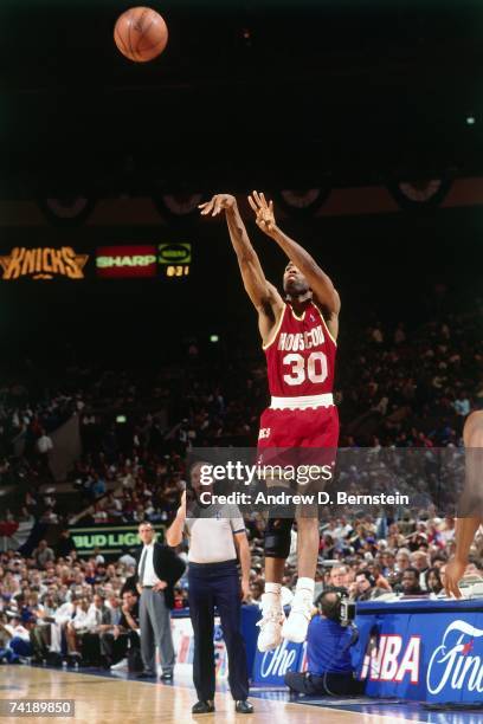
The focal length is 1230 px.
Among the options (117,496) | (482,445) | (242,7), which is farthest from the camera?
(117,496)

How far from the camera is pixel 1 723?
941cm

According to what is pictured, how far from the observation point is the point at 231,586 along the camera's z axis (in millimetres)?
10133

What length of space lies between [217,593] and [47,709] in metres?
1.70

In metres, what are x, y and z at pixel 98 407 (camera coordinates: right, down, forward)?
(-3.25, 1.04, 27.89)

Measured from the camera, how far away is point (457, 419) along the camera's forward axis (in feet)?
70.5

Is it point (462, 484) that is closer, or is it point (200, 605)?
point (462, 484)

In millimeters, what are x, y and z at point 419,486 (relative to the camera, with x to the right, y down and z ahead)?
(1178, 826, 8102)

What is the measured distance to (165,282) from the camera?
2878 centimetres

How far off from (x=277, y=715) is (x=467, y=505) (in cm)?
449

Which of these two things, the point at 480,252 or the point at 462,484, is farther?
the point at 480,252

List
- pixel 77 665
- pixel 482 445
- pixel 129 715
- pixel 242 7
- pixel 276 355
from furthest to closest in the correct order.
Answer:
pixel 242 7 > pixel 77 665 > pixel 129 715 > pixel 276 355 > pixel 482 445

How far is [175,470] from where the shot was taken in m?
22.9

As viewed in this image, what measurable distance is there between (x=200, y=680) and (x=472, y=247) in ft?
66.3

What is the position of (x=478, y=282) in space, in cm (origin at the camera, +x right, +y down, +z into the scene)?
(555, -187, 2862)

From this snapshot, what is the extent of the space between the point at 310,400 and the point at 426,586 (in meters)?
5.07

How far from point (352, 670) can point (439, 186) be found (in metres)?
13.8

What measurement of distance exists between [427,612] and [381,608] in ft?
1.90

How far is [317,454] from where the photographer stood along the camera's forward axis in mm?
7422

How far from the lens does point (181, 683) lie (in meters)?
12.9

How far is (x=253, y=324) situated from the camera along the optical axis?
29.4m

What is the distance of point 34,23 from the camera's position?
66.2ft

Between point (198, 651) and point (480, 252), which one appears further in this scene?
point (480, 252)
